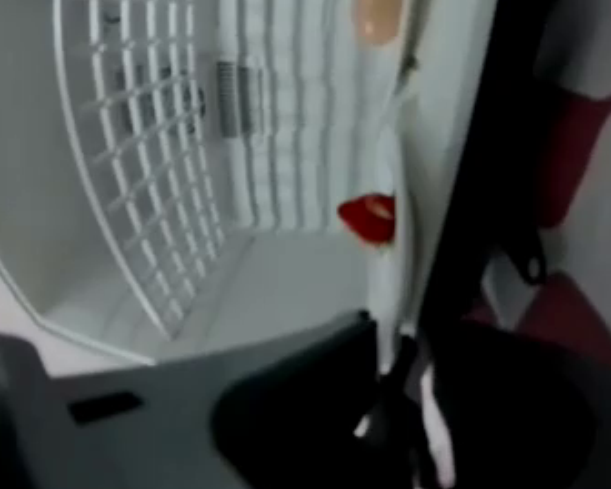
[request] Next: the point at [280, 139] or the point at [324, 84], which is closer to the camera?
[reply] the point at [324, 84]
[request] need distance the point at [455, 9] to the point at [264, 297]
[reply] 28.9 centimetres
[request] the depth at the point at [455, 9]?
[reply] 6.9 centimetres
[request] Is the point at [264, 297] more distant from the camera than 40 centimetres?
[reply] no
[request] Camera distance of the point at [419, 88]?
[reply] 11.4 centimetres
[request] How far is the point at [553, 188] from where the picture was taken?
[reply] 8.1 centimetres
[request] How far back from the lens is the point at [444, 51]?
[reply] 8.2 centimetres
